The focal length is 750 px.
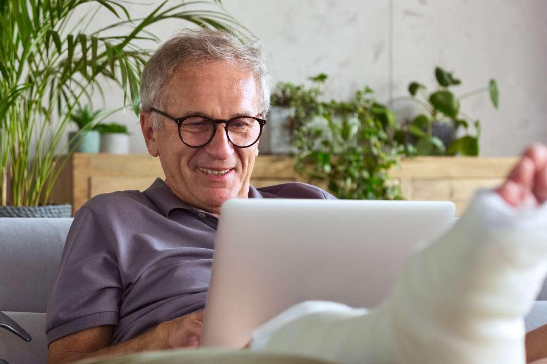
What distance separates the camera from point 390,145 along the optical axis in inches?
141

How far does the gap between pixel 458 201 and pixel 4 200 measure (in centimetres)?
200

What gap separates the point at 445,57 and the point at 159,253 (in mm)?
2946

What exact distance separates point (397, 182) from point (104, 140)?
4.13 feet

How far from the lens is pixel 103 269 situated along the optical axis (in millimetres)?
1337

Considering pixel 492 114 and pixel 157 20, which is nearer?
pixel 157 20

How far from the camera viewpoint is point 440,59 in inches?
156

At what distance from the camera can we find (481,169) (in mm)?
3398

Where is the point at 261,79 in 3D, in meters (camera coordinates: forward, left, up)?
(1.60, 0.02, 0.22)

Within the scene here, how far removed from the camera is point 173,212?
1472 millimetres

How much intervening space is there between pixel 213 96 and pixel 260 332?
73 centimetres

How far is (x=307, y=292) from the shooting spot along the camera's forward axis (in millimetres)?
945

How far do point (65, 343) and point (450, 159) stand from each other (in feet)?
7.85

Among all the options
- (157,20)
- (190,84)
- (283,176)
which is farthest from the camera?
(283,176)

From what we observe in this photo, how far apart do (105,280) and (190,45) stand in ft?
1.70

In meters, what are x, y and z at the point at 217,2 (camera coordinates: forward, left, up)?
(3.65, 0.27, 0.87)

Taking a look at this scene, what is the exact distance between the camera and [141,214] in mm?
1422

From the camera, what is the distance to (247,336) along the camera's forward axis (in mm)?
972

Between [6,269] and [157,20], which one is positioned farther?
[157,20]

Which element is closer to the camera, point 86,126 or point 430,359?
point 430,359

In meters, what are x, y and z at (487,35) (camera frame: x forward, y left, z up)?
(4.05, -1.14, 0.78)

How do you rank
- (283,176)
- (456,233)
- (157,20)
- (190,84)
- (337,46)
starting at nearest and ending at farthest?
(456,233), (190,84), (157,20), (283,176), (337,46)

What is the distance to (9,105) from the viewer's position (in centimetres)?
203
